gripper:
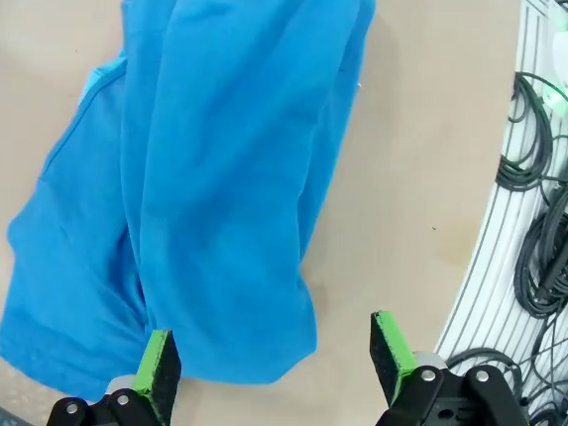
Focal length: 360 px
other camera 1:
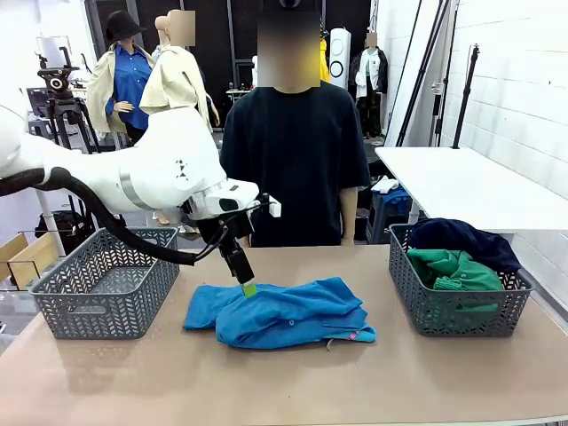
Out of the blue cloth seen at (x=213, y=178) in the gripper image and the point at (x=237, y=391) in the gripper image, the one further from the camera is the point at (x=237, y=391) in the gripper image.
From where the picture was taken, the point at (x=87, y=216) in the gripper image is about 19.7 centimetres away.
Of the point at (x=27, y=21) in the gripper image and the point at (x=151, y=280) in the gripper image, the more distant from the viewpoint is the point at (x=27, y=21) in the gripper image.
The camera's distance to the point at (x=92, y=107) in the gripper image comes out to 20.8 centimetres.
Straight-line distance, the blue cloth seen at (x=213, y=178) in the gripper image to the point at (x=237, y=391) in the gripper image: 19.1 centimetres.
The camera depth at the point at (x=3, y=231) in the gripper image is 23.3 centimetres.
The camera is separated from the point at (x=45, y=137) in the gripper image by 23.4 centimetres.
